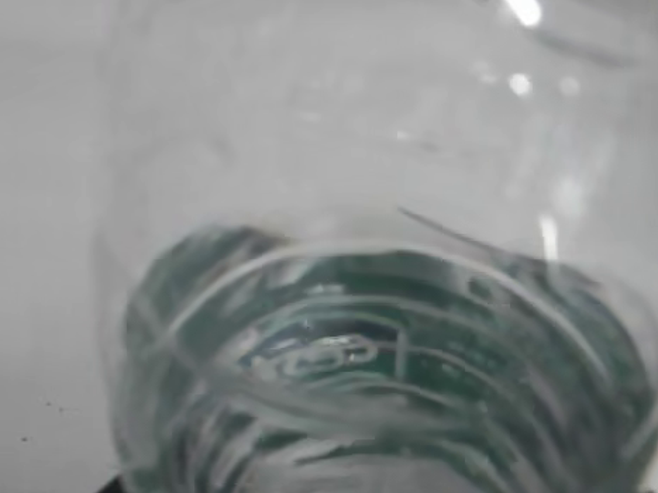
Which is nearest the camera out of the surface at [641, 176] and the surface at [148, 264]? The surface at [148, 264]
How much distance separates the camera from the surface at [154, 254], in centimeters? 24.8 centimetres
I'd like to know the distance between the surface at [154, 254] and the surface at [61, 189]. Answer in centimeters. 5.4 centimetres
Compute the norm of the vector from the surface at [57, 213] to the surface at [303, 227]. Answer in centimeters. 9.1 centimetres
Estimate the camera's range to the surface at [61, 189]. Answer in centimeters. 27.3 centimetres
